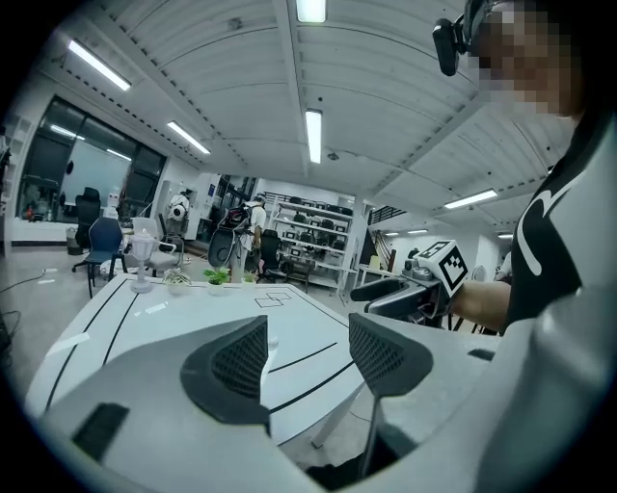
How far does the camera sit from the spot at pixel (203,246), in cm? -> 378.7
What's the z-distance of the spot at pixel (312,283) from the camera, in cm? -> 384.2
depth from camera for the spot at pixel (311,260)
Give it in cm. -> 350.6
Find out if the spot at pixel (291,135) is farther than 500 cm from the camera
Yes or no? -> No.
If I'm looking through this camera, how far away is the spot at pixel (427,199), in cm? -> 328.0
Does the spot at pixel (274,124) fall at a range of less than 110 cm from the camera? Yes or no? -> No.
